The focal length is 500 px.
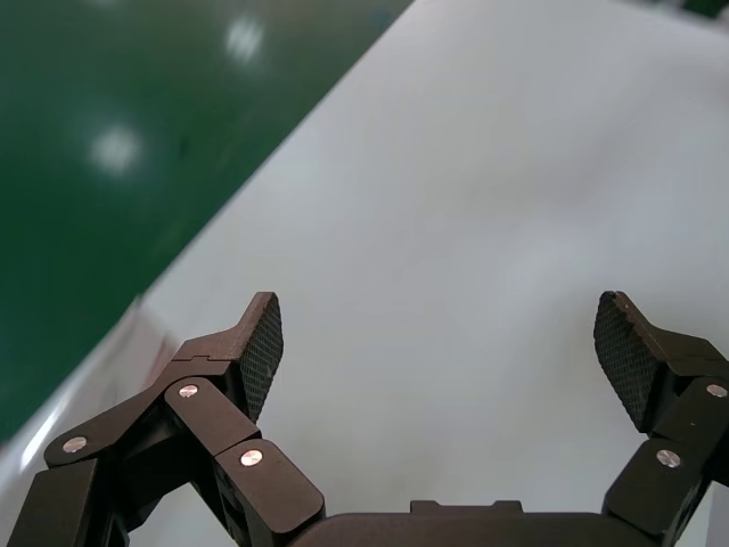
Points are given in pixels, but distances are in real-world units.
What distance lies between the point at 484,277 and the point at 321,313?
179mm

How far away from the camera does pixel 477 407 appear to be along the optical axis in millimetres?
467

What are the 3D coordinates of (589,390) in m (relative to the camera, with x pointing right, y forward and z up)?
(0.226, 0.480, -0.117)

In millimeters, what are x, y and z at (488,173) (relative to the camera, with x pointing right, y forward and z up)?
(151, 596, 121)

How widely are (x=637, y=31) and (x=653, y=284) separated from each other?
0.46 meters

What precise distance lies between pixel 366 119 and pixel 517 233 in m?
0.23

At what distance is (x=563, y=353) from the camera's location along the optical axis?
495mm

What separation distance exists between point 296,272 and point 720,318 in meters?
0.47

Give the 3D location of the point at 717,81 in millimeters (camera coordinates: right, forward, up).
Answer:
(532, 709, 290)

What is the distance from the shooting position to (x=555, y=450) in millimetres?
453

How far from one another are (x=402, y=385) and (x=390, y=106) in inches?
14.13

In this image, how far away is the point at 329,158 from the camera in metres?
0.59

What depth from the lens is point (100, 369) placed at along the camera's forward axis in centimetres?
37.9

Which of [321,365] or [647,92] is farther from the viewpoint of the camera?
[647,92]

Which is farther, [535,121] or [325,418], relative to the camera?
[535,121]

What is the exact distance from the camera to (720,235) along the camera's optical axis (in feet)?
1.89

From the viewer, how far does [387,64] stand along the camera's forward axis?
0.67 meters

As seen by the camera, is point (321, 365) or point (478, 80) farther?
point (478, 80)

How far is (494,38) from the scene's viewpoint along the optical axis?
71.1 cm

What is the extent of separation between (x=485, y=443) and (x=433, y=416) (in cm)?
5.5

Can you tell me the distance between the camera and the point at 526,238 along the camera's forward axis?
0.56 meters
